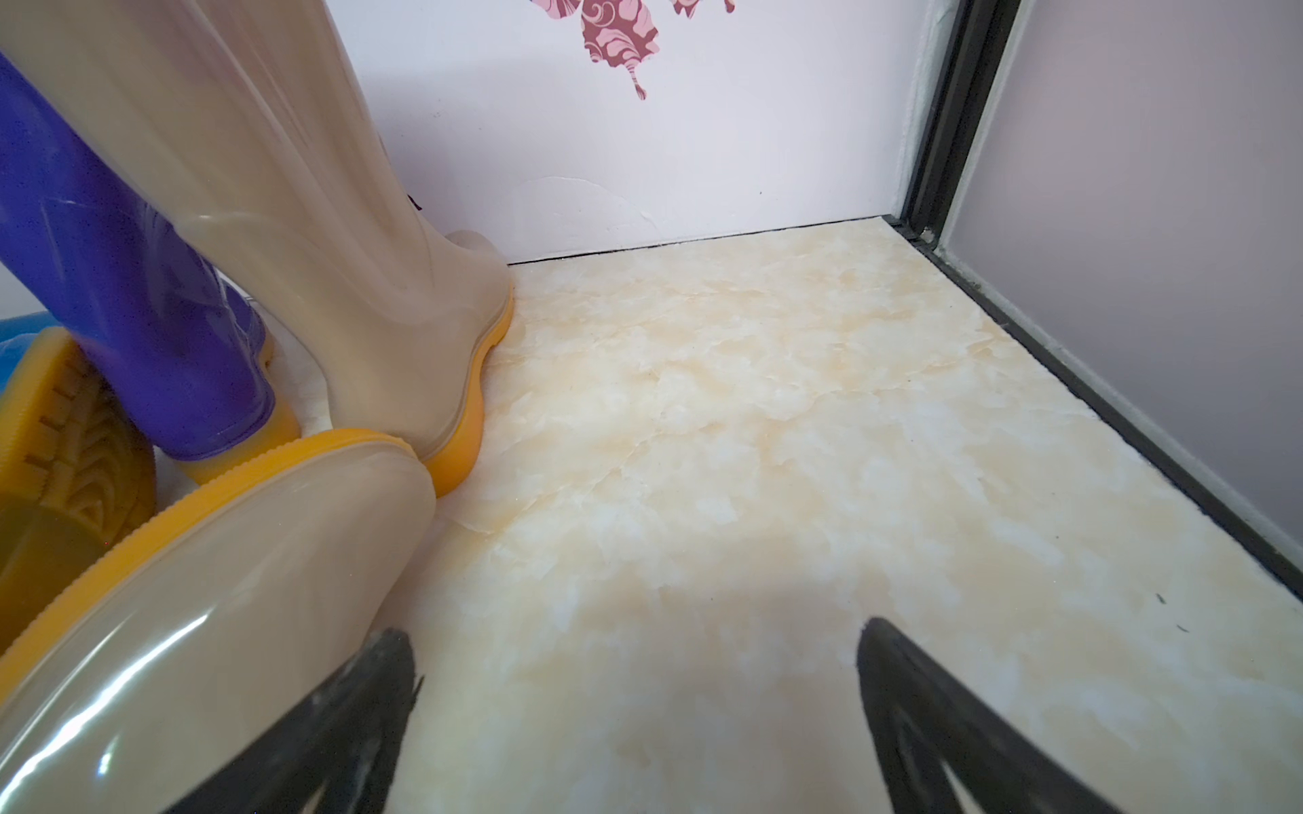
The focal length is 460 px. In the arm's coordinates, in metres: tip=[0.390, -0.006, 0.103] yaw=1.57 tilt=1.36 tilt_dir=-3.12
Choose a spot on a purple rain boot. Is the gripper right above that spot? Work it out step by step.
Purple rain boot: at (174, 337)
Going straight down, the gripper lands at: (666, 787)
Error right in the picture ≈ -0.223 m
Error up in the picture ≈ 0.142 m
Picture right, in the arm's axes = (cos(yaw), sin(yaw)) = (cos(1.57), sin(1.57)) = (0.001, 1.000)
Picture up, in the arm's axes = (-sin(yaw), cos(yaw)) = (-1.000, 0.001)
Move = error right × picture right + error up × picture up = -0.223 × (0.001, 1.000) + 0.142 × (-1.000, 0.001) = (-0.142, -0.223) m
New position = tip + move = (0.390, -0.006) + (-0.142, -0.223) = (0.248, -0.229) m
Length of the move = √((-0.142)² + (-0.223)²) = 0.264 m
Lined up (within 0.02 m)? 0.264 ≥ 0.02, so no
